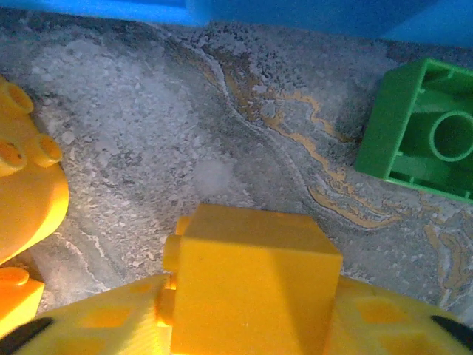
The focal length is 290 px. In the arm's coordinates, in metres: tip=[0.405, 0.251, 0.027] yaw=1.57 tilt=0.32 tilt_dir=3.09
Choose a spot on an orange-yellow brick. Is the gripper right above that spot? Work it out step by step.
Orange-yellow brick: pixel (255, 266)
Spot straight below the gripper: (240, 287)
Error right in the picture ≈ 0.003 m
Error up in the picture ≈ 0.017 m
Picture right, in the arm's axes = (cos(yaw), sin(yaw)) = (cos(1.57), sin(1.57)) = (0.001, 1.000)
Picture up, in the arm's axes = (-sin(yaw), cos(yaw)) = (-1.000, 0.001)
Move = error right × picture right + error up × picture up = 0.003 × (0.001, 1.000) + 0.017 × (-1.000, 0.001) = (-0.017, 0.003) m
Target = tip + move = (0.405, 0.251) + (-0.017, 0.003) = (0.388, 0.254) m
Distance to move = √((-0.017)² + 0.003²) = 0.017 m
Lined up (within 0.02 m)? 0.017 < 0.02, so yes
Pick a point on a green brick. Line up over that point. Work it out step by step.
Green brick: pixel (425, 133)
Spot straight below the gripper: (240, 287)
Error right in the picture ≈ 0.048 m
Error up in the picture ≈ 0.048 m
Picture right, in the arm's axes = (cos(yaw), sin(yaw)) = (cos(1.57), sin(1.57)) = (0.001, 1.000)
Picture up, in the arm's axes = (-sin(yaw), cos(yaw)) = (-1.000, 0.001)
Move = error right × picture right + error up × picture up = 0.048 × (0.001, 1.000) + 0.048 × (-1.000, 0.001) = (-0.048, 0.048) m
Target = tip + move = (0.405, 0.251) + (-0.048, 0.048) = (0.357, 0.299) m
Distance to move = √((-0.048)² + 0.048²) = 0.068 m
Lined up before the move (within 0.02 m)? 0.068 ≥ 0.02, so no
